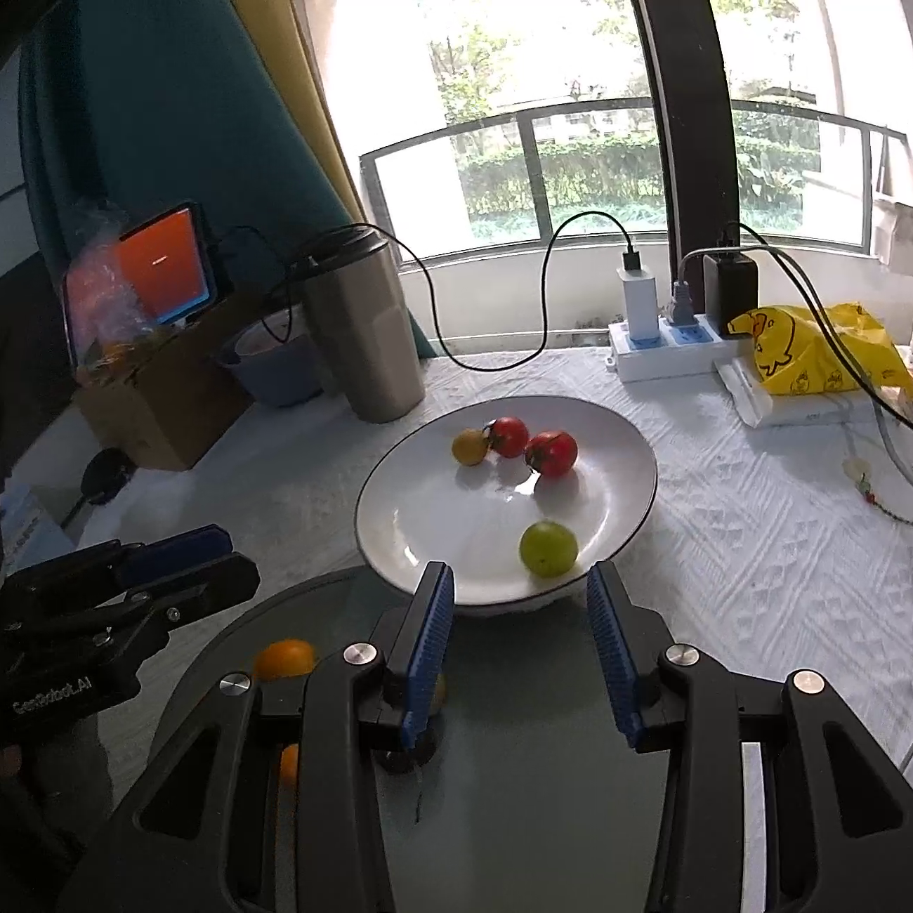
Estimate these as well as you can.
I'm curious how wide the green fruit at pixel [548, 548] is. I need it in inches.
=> around 1.1 inches
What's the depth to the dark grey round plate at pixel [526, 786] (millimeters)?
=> around 139 millimeters
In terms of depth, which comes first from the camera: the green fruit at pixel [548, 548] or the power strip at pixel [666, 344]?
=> the green fruit
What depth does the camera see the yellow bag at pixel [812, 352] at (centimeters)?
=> around 23.8 centimeters
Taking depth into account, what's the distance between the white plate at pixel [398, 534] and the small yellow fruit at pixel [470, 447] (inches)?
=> around 3.1 inches
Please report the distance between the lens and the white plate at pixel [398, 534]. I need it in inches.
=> around 10.0 inches
